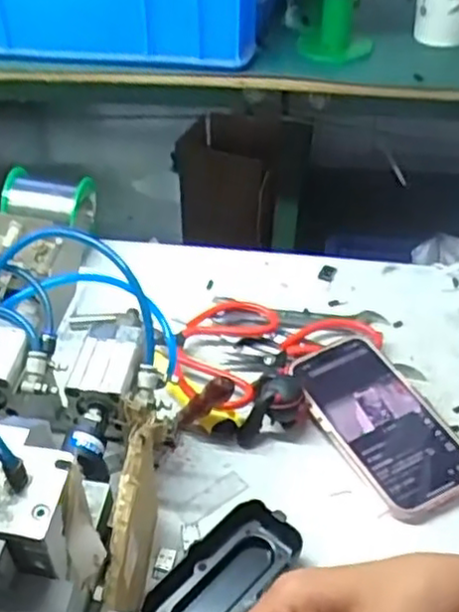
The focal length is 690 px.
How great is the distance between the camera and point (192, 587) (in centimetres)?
41.9

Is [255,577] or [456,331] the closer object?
[255,577]

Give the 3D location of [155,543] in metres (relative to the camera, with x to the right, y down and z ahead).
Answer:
(-0.049, 0.160, 0.448)

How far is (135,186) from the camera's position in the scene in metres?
1.986

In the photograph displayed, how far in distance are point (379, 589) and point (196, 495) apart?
0.753ft

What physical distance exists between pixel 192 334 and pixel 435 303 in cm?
22.1

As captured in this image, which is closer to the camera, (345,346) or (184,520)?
(184,520)

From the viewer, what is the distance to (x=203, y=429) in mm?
520

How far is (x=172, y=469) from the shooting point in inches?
19.54

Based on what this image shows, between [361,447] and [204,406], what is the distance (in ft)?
0.382

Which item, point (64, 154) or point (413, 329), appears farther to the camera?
point (64, 154)

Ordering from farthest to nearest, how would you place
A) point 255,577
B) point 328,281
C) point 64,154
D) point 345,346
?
point 64,154 > point 328,281 > point 345,346 > point 255,577

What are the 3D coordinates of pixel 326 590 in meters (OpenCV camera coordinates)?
(0.040, 0.115, 0.272)

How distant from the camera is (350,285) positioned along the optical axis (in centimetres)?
65.2

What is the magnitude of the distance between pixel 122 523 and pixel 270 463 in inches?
6.90

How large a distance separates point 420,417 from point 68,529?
1.033 ft

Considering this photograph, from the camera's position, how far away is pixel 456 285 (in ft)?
2.121

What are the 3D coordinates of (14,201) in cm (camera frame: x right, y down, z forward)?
(-20.1, -9.7, 64.8)

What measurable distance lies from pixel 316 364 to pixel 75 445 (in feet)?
0.734

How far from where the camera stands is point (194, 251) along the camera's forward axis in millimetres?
683

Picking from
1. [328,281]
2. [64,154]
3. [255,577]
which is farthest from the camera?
[64,154]

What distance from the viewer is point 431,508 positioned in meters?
0.465

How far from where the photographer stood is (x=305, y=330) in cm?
58.8
